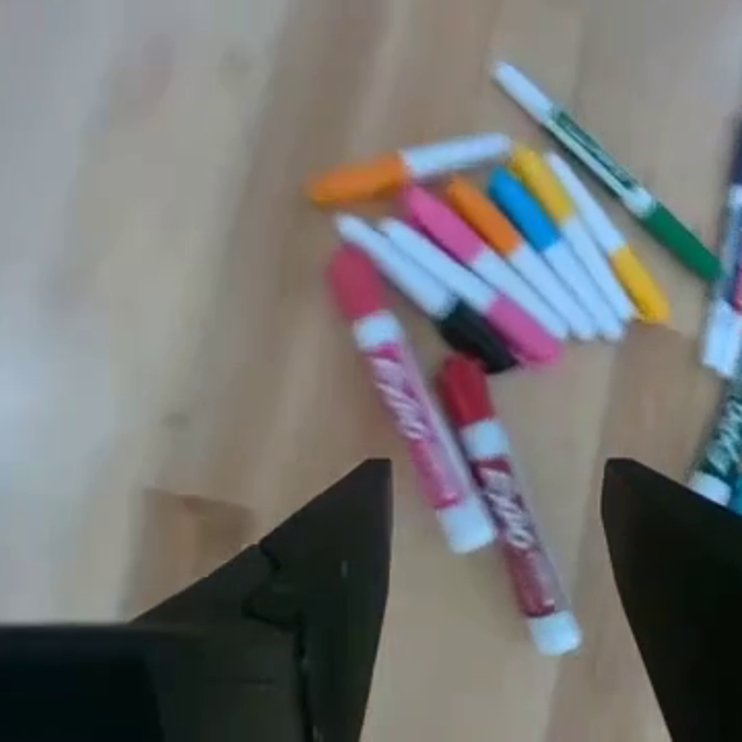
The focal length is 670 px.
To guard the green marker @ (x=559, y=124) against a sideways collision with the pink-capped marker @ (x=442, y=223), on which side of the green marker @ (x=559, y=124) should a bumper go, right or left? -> left
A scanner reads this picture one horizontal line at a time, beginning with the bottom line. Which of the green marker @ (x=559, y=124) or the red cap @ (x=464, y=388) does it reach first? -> the red cap
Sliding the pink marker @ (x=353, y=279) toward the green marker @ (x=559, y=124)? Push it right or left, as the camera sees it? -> right
